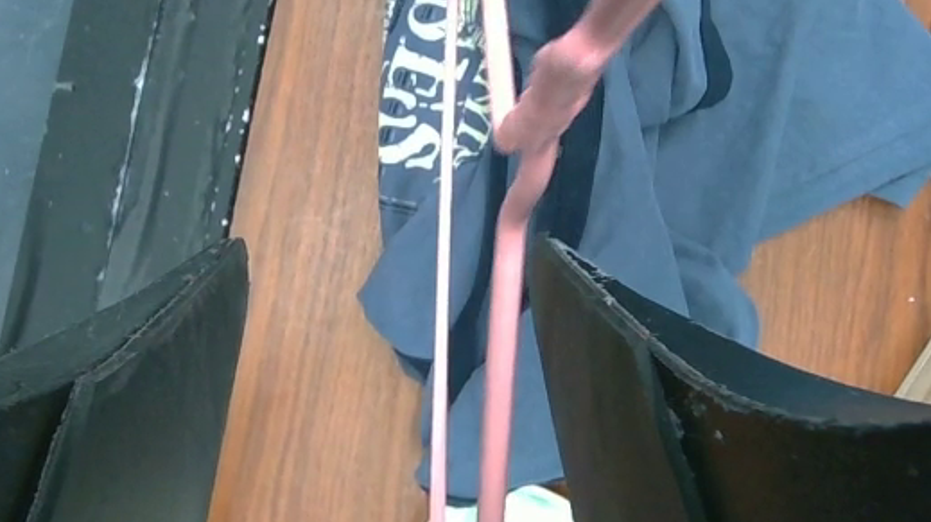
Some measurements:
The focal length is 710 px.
3 inches forward along the gripper axis — would that still leave it short of the cloth at <779, 90>? Format: JSON
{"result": true}
How far to the side of the end effector does the cloth at <779, 90> lie in inches? Format: JSON Use signs: + is right.
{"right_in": 7.0}
